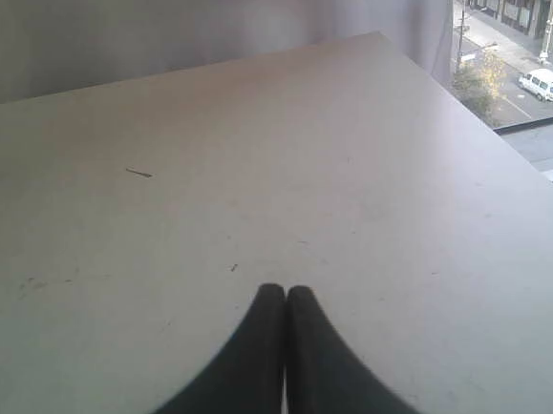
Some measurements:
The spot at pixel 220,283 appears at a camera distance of 33 cm.
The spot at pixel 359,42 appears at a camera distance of 64 cm.
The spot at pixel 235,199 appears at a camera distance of 40 cm.
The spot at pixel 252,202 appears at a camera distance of 40 cm.
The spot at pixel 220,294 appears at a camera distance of 32 cm.
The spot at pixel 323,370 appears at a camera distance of 8 cm.
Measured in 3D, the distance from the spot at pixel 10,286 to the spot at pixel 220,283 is 16 cm.
